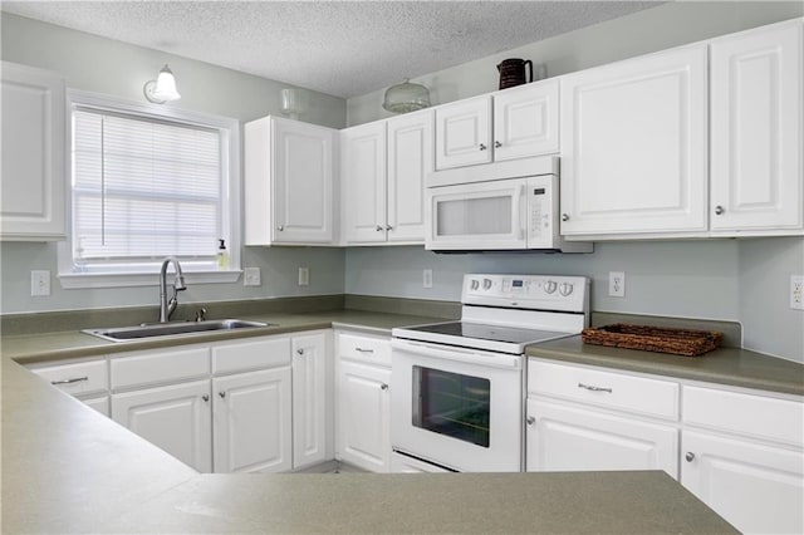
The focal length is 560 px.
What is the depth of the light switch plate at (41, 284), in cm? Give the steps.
Edge pixels: (40, 270), (40, 296)
True size ≈ 12.5 cm
Size in the image = 296 - 270 = 26 px
Depth = focal length · true size / size in the image = 560 · 12.5 / 26 = 269.2 cm
